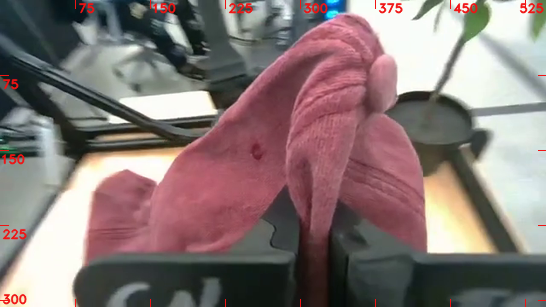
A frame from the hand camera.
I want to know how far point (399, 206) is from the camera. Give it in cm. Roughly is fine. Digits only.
11
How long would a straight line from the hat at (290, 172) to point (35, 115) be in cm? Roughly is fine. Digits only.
64
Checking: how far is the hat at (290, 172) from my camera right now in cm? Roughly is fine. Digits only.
9
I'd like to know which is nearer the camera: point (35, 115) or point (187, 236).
point (187, 236)
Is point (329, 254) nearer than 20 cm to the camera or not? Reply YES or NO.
YES
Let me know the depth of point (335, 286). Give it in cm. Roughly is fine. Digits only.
7
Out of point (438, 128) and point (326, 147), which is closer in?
point (326, 147)
